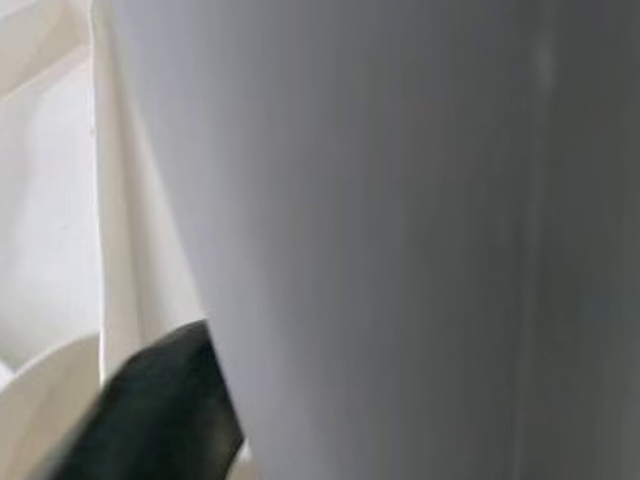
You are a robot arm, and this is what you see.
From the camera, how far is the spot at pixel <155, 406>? 2.7 inches
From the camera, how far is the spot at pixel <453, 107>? 1.8 inches
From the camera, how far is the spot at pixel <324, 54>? 1.8 inches
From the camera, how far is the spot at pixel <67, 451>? 2.5 inches
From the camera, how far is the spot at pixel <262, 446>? 2.5 inches
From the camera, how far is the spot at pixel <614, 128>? 1.8 inches
